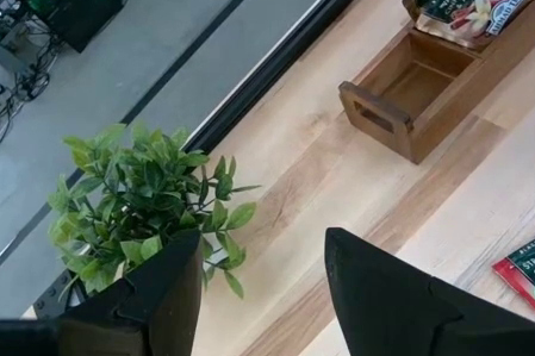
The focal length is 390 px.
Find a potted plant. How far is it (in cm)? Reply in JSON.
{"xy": [140, 199], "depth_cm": 30.0}
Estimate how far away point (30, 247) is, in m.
1.994
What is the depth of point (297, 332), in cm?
31.9
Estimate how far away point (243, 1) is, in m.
1.995
